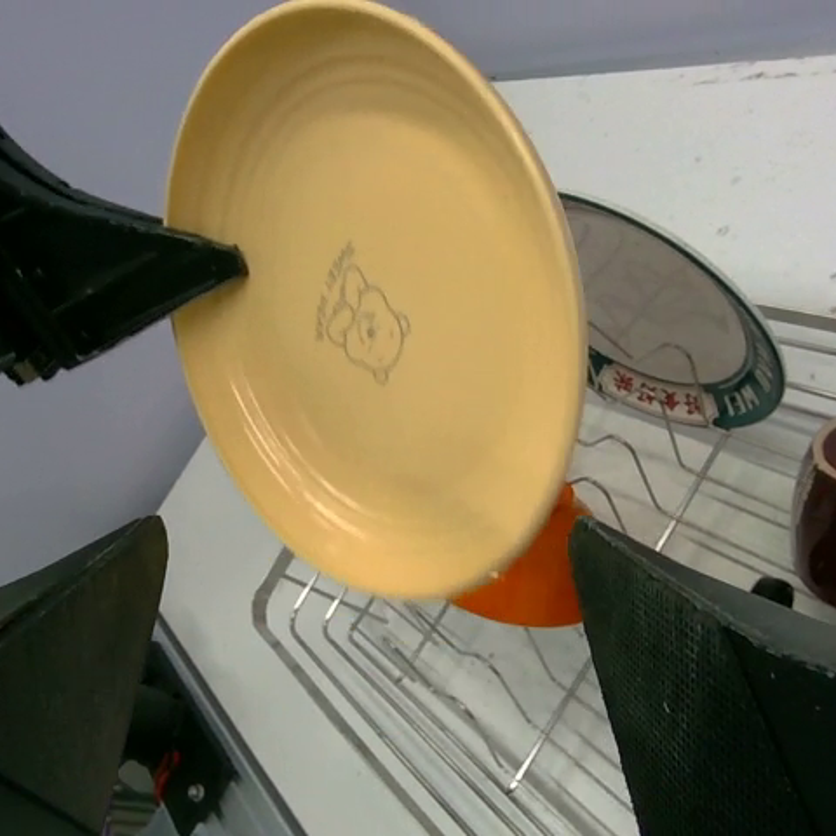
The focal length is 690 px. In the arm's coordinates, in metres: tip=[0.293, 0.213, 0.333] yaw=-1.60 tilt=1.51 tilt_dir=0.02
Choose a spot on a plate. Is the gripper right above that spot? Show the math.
Plate: pixel (387, 375)
Where the gripper would land: (748, 740)
Offset right in the picture: about -0.027 m
Offset up in the picture: about 0.084 m
Picture right, in the arm's axes = (cos(yaw), sin(yaw)) = (cos(-1.60), sin(-1.60)) = (-0.029, -1.000)
Picture up, in the arm's axes = (-sin(yaw), cos(yaw)) = (1.000, -0.029)
Move = offset right * picture right + offset up * picture up = -0.027 * (-0.029, -1.000) + 0.084 * (1.000, -0.029) = (0.085, 0.025) m
Goal = tip + move = (0.293, 0.213) + (0.085, 0.025) = (0.378, 0.238) m
Length of the move = sqrt(0.085^2 + 0.025^2) = 0.089 m
Lined up (within 0.02 m)? 0.089 >= 0.02, so no
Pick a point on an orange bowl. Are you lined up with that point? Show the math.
Orange bowl: pixel (532, 593)
Where the gripper would land: (748, 740)
Offset right in the picture: about -0.063 m
Offset up in the picture: about 0.066 m
Picture right, in the arm's axes = (cos(yaw), sin(yaw)) = (cos(-1.60), sin(-1.60)) = (-0.029, -1.000)
Picture up, in the arm's axes = (-sin(yaw), cos(yaw)) = (1.000, -0.029)
Move = offset right * picture right + offset up * picture up = -0.063 * (-0.029, -1.000) + 0.066 * (1.000, -0.029) = (0.068, 0.061) m
Goal = tip + move = (0.293, 0.213) + (0.068, 0.061) = (0.361, 0.274) m
Length of the move = sqrt(0.068^2 + 0.061^2) = 0.091 m
Lined up (within 0.02 m)? 0.091 >= 0.02, so no
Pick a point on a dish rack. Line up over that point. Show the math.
Dish rack: pixel (478, 714)
Where the gripper would land: (748, 740)
Offset right in the picture: about -0.158 m
Offset up in the picture: about 0.036 m
Picture right, in the arm's axes = (cos(yaw), sin(yaw)) = (cos(-1.60), sin(-1.60)) = (-0.029, -1.000)
Picture up, in the arm's axes = (-sin(yaw), cos(yaw)) = (1.000, -0.029)
Move = offset right * picture right + offset up * picture up = -0.158 * (-0.029, -1.000) + 0.036 * (1.000, -0.029) = (0.041, 0.157) m
Goal = tip + move = (0.293, 0.213) + (0.041, 0.157) = (0.334, 0.370) m
Length of the move = sqrt(0.041^2 + 0.157^2) = 0.162 m
Lined up before the move (within 0.02 m)? 0.162 >= 0.02, so no
